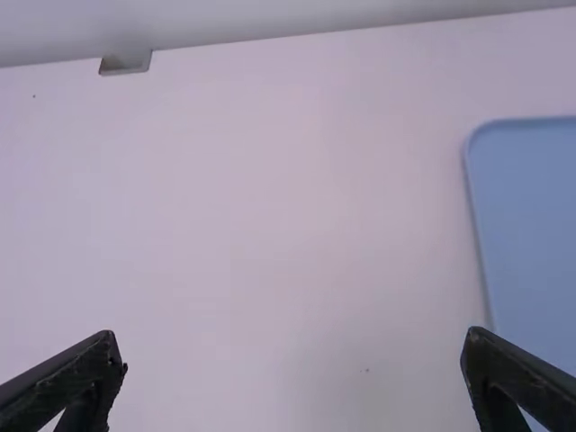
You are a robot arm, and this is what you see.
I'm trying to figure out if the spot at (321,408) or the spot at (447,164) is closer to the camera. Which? the spot at (321,408)
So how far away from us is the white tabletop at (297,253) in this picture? ~11.9 inches
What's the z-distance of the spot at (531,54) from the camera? ~13.6 inches
